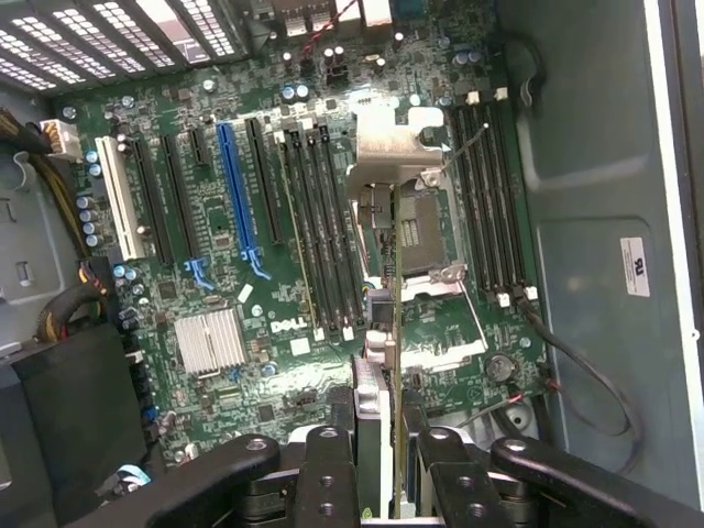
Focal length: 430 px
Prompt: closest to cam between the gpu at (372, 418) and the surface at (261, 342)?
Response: The gpu at (372, 418) is the nearer one.

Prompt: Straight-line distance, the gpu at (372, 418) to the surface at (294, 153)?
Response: I get 8.9 inches.

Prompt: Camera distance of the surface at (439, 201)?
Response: Roughly 12.5 inches.

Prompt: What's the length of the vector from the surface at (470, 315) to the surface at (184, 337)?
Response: 8.4 inches or so.

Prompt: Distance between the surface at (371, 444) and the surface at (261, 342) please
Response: ~8.4 inches

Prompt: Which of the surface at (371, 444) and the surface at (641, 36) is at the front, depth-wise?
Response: The surface at (371, 444), I think.

